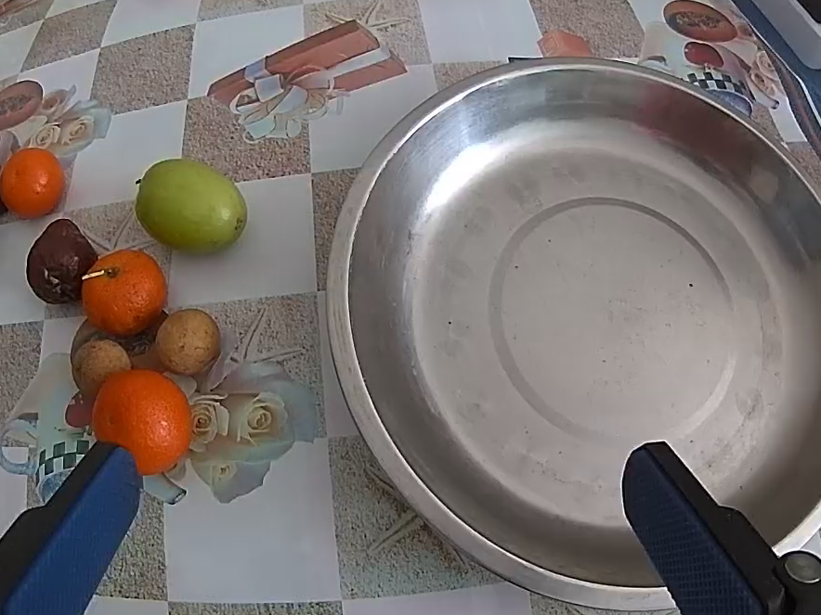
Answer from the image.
is the large green fruit at (192, 209) thinner than 59 mm across Yes.
In this picture, how far from the camera is the steel bowl, in mm? Digits only. 225
How far into the scene is the large green fruit at (192, 209), counting from the camera, in mm? Digits only. 210
